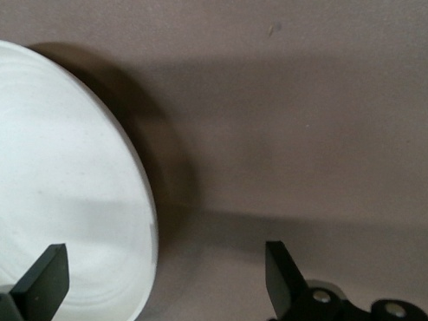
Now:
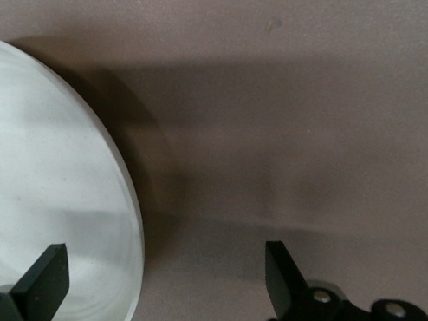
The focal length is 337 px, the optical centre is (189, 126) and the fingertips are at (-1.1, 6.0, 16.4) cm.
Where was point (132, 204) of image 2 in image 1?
[146, 195]
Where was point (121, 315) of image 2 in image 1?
[137, 299]
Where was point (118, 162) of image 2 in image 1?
[133, 157]
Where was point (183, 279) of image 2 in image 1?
[194, 264]
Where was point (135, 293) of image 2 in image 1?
[149, 279]
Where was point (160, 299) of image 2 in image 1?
[173, 284]
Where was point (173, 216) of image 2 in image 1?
[185, 206]
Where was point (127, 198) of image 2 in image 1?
[142, 190]
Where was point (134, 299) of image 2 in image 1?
[148, 285]
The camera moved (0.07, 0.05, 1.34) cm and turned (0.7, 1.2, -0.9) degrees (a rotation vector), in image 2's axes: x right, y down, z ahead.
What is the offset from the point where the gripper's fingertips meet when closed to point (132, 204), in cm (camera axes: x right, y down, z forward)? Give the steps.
In image 1: (146, 195)
Lens distortion: small
Corrected for the turn = (146, 195) rotated by (-0.7, -1.2, 0.9) degrees = (138, 199)
Parallax in x = 138 - 132 = 6 px, too small to triangulate
Depth ~ 15.4 cm
Right of the camera = (x - centre x) * depth / focal length = (132 - 189) * 15.4 / 337 = -2.6 cm
Down from the camera = (y - centre y) * depth / focal length = (204 - 126) * 15.4 / 337 = 3.6 cm
Offset = (right, down, depth) - fingertips = (-2.6, 3.6, 15.4) - (-1.1, 6.0, 16.4) = (-1.5, -2.4, -1.0) cm
Would the fingertips close on that exact spot? no
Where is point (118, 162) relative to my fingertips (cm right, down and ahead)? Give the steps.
In image 1: (133, 157)
Lens distortion: small
Corrected for the turn = (133, 157) rotated by (-0.7, -1.2, 0.9) degrees = (125, 160)
Parallax in x = 125 - 118 = 7 px, too small to triangulate
Depth ~ 15.2 cm
Right of the camera = (x - centre x) * depth / focal length = (118 - 189) * 15.2 / 337 = -3.2 cm
Down from the camera = (y - centre y) * depth / focal length = (162 - 126) * 15.2 / 337 = 1.6 cm
Offset = (right, down, depth) - fingertips = (-3.2, 1.6, 15.2) - (-1.1, 6.0, 16.4) = (-2.1, -4.4, -1.2) cm
Would the fingertips close on that exact spot? no
